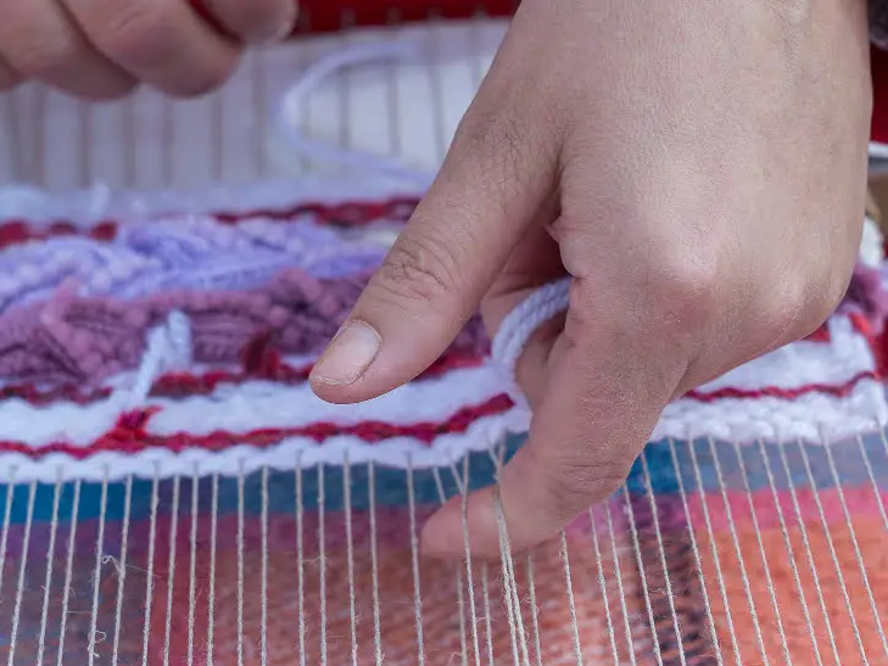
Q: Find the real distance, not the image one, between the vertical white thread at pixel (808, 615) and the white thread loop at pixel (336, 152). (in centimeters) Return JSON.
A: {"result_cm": 15.6}
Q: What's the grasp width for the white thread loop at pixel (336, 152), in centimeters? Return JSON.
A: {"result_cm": 2.8}
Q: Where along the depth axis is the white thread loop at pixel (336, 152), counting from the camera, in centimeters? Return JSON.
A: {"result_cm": 47.9}
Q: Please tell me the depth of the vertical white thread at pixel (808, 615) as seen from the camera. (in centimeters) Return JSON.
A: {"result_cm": 40.7}
